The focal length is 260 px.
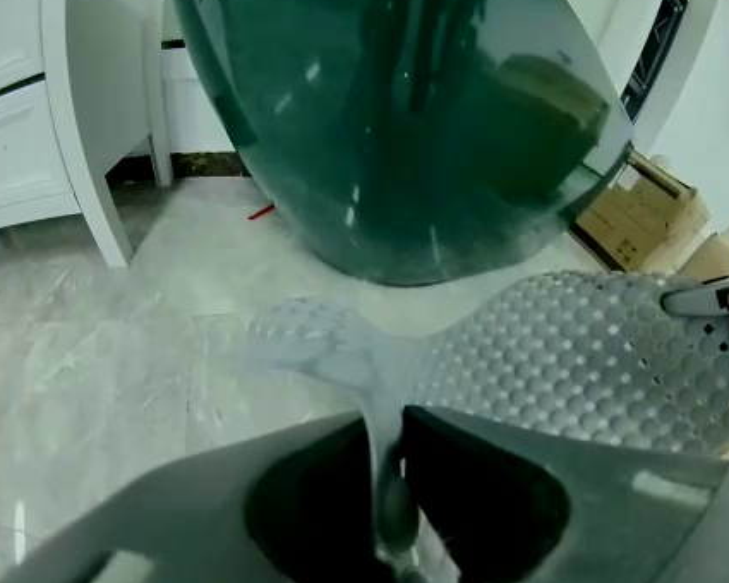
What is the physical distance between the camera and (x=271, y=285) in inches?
20.08

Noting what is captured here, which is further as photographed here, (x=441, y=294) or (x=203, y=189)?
(x=203, y=189)

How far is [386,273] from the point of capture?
0.510 meters

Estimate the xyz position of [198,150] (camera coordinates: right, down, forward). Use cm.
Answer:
(-53.2, -43.4, 68.4)

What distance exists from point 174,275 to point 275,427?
37.4 cm

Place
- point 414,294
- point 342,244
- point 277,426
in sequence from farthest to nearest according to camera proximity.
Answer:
point 414,294, point 342,244, point 277,426

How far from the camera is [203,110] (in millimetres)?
604

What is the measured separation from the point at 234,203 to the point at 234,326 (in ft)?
1.371

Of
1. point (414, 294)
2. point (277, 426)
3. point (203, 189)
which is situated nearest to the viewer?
point (277, 426)

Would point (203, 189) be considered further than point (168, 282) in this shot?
Yes

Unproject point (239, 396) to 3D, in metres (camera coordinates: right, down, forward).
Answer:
(-0.186, 0.156, 0.357)

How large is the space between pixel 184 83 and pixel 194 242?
0.485 metres

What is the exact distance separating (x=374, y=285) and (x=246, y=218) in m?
0.385

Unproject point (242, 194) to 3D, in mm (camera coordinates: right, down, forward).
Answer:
(-368, -285, 716)

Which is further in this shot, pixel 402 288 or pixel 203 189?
pixel 203 189

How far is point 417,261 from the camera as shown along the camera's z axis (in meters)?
0.466

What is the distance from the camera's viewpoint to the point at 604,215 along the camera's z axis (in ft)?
2.796

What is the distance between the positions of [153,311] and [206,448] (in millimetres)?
272

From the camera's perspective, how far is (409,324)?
19.80 inches

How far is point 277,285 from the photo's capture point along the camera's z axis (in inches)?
20.16

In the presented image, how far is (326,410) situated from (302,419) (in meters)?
0.037

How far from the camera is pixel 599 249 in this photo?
905 millimetres

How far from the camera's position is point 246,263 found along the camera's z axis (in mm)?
537
